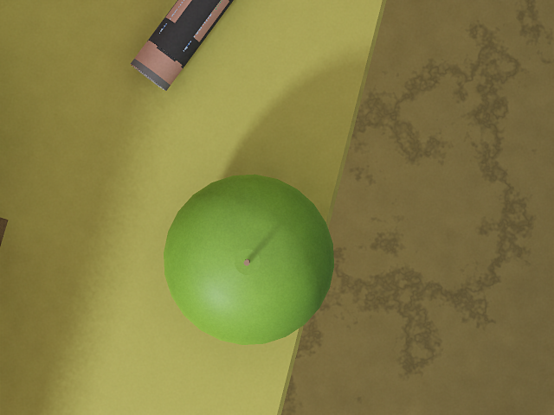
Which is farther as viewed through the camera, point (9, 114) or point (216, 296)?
point (9, 114)

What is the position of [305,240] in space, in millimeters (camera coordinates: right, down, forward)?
(12, 14, 560)

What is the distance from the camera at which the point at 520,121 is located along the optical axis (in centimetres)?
136.1

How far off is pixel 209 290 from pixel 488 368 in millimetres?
852

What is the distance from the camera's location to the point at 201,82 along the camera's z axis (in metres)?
0.62

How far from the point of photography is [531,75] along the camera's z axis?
1362 millimetres

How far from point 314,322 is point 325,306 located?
2.0cm

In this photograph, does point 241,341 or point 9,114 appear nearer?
point 241,341

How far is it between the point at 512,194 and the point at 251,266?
2.791ft

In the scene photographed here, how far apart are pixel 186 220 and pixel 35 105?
0.11 m

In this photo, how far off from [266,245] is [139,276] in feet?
0.31

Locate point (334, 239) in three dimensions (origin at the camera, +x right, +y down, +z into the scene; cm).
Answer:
(6.0, 3.3, 136.1)

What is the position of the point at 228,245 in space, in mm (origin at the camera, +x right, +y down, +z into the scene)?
(-20, 16, 552)

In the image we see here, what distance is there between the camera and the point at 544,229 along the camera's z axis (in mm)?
1361

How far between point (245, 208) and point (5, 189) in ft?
0.44

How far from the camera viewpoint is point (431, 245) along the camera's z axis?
4.464ft

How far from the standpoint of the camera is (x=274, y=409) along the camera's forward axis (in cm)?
62.1

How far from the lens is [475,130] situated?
4.467 ft

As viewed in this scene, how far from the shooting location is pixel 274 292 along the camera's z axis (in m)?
0.55

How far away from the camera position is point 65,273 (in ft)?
2.04
